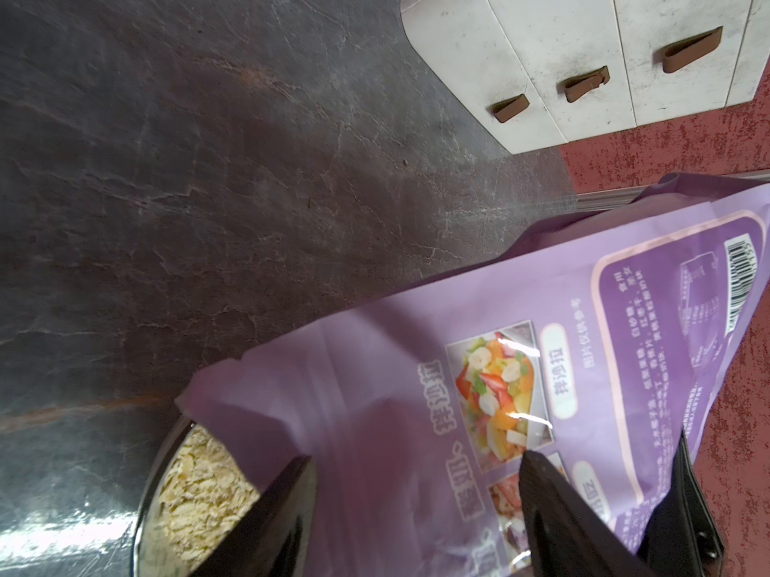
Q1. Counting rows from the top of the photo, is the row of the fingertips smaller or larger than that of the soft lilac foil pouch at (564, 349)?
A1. larger

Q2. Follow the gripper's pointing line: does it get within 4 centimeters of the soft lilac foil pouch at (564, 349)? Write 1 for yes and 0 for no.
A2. 0

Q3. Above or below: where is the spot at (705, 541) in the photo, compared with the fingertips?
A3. below

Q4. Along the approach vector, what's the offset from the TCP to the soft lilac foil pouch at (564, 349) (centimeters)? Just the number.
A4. 4.1

